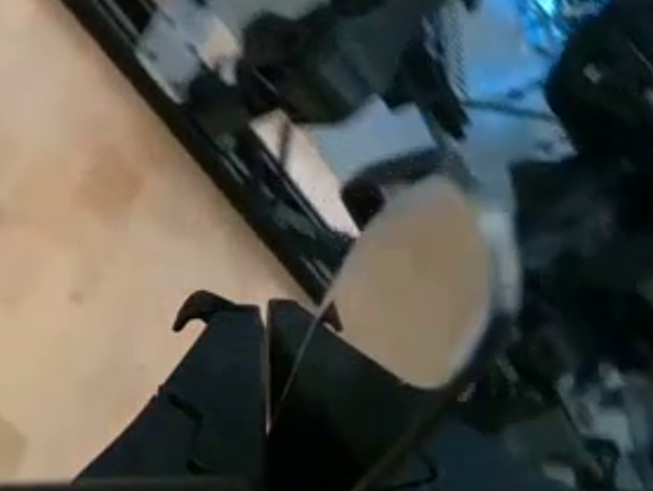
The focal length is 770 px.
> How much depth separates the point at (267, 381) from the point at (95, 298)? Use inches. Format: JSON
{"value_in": 14.9}
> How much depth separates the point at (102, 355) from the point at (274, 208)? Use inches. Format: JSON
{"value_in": 7.5}
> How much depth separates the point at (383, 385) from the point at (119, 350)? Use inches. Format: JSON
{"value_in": 15.4}
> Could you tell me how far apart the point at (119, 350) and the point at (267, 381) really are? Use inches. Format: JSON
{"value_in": 16.1}
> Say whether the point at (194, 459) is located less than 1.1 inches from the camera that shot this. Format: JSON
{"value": false}
